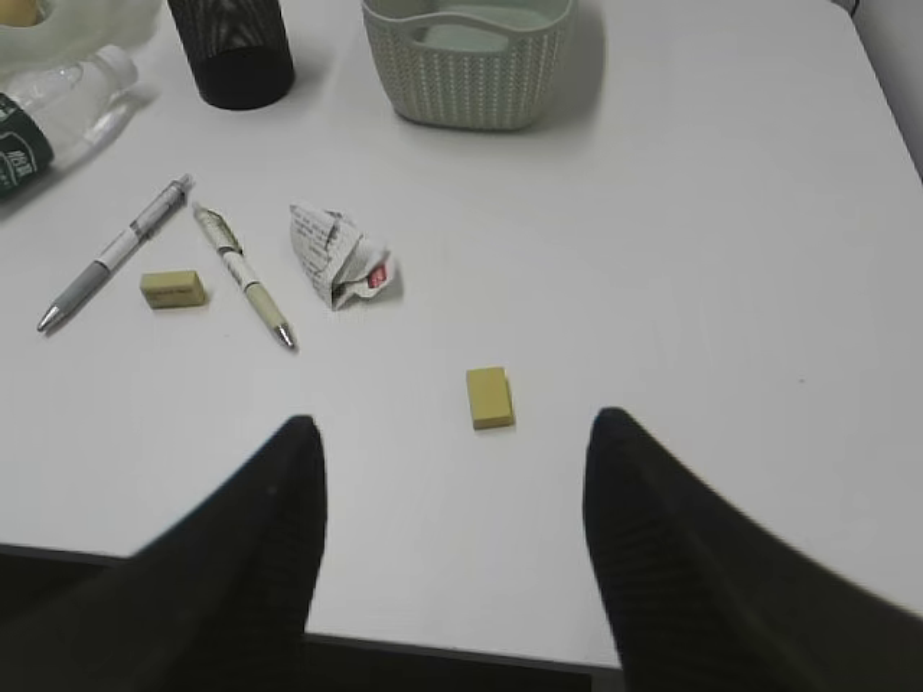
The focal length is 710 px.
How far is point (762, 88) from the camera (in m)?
0.558
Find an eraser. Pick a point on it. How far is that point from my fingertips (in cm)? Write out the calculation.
Where the fingertips would meet: at (457, 467), depth ≈ 12.1 cm
Eraser: at (489, 397), depth ≈ 37.9 cm
Forward = object depth - fingertip depth = 37.9 - 12.1 = 25.8 cm
Right of the fingertips ≈ 1.5 cm
Down from the fingertips ≈ 1.7 cm
Distance = √(forward² + right² + down²) = √(25.8² + 1.5² + 1.7²) = 25.9 cm
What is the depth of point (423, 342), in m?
0.415
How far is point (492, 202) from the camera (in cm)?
48.7
